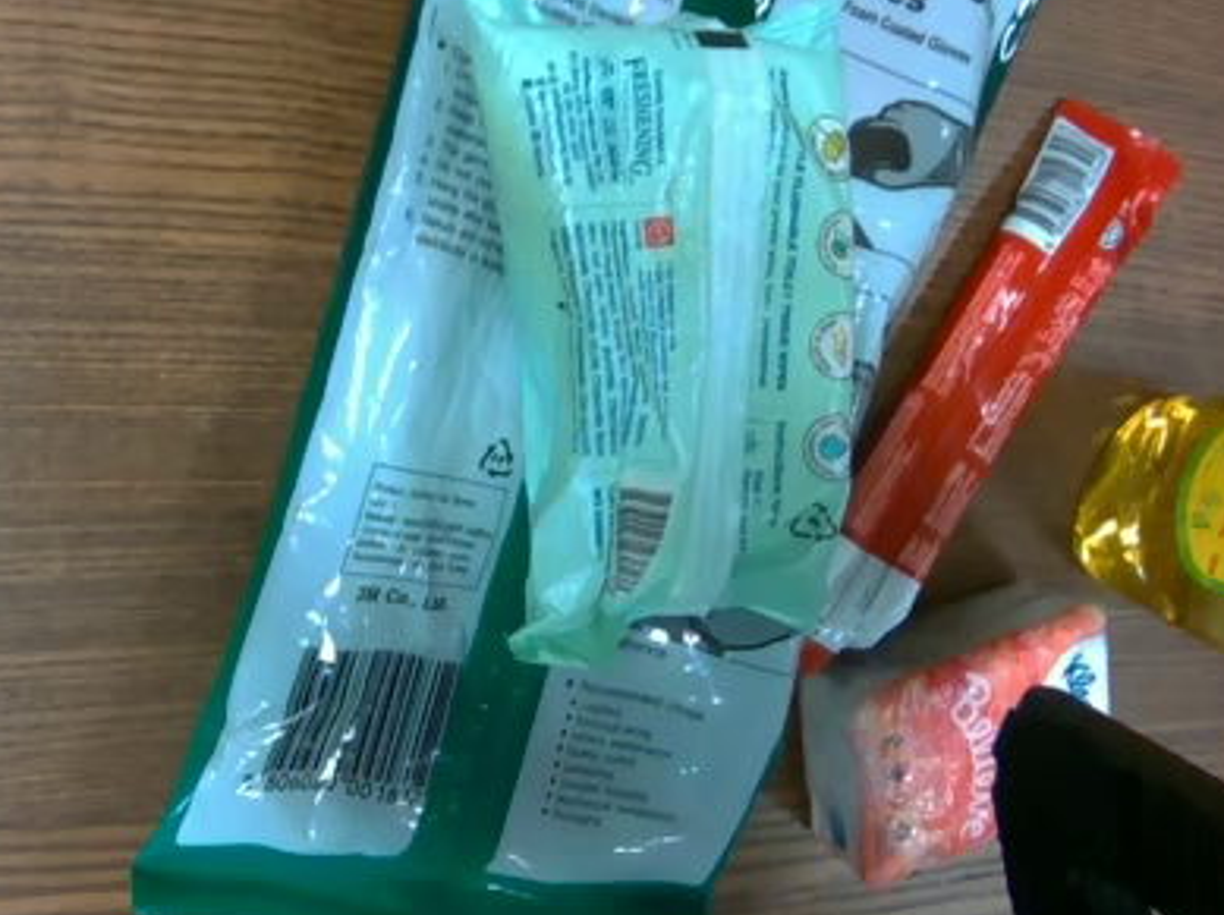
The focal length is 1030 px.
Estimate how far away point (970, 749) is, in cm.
8.7
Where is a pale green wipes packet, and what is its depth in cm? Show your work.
Pixel: (668, 133)
Edges: (655, 25), (694, 612)
Span in the image = sqrt((694 - 655)**2 + (612 - 25)**2) = 588 px
True span ~ 11.1 cm
Depth = focal length * true span / span in the image = 1030 * 11.1 / 588 = 19.4 cm
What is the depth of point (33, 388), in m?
0.193
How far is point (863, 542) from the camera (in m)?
0.242
